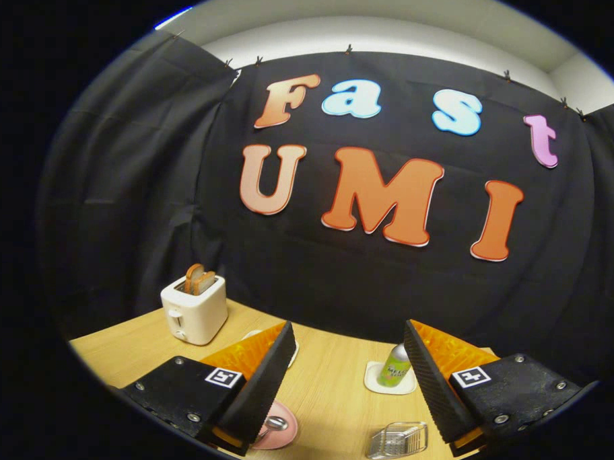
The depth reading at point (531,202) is 0.442 m.
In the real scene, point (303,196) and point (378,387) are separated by 0.721 m, point to point.
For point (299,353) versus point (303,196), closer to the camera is point (299,353).
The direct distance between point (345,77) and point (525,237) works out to 0.982 m.
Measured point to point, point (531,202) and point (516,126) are 0.341 m apart.
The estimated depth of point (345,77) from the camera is 0.689 m.
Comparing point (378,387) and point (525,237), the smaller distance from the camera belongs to point (378,387).
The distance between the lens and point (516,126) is 0.431 m.
